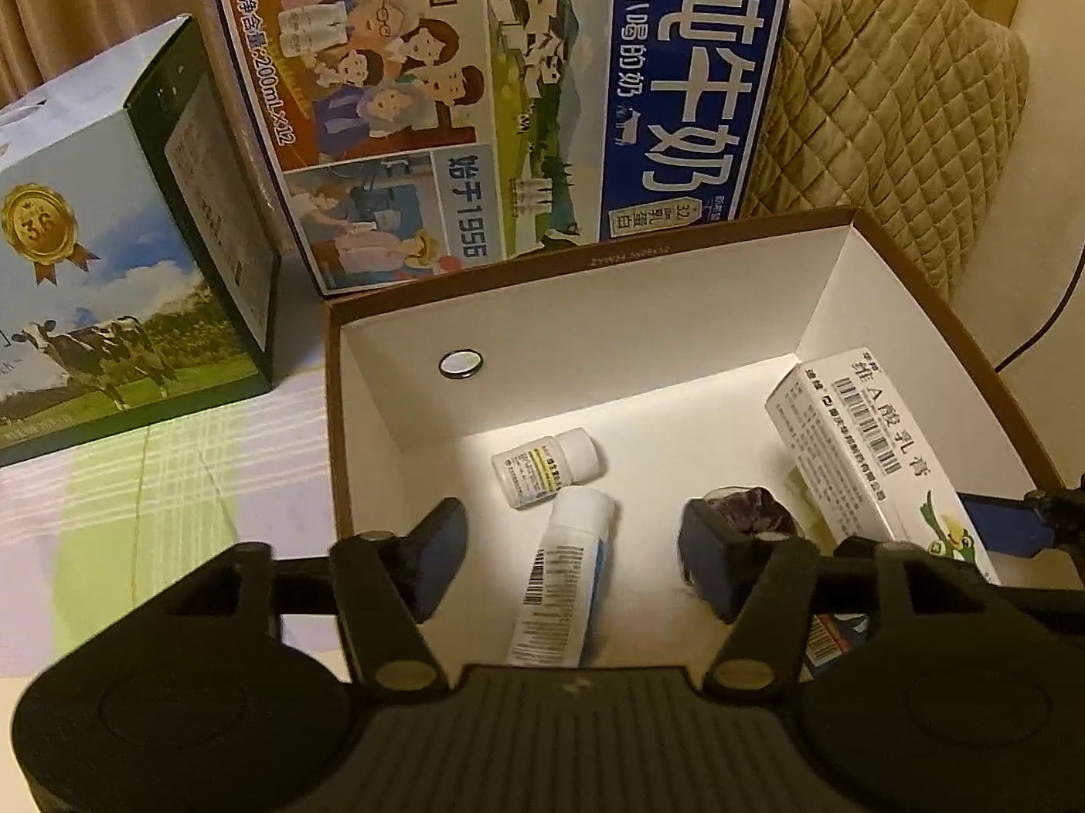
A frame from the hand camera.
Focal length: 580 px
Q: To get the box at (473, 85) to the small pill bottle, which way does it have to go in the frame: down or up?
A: Down
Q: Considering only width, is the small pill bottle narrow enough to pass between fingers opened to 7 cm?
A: Yes
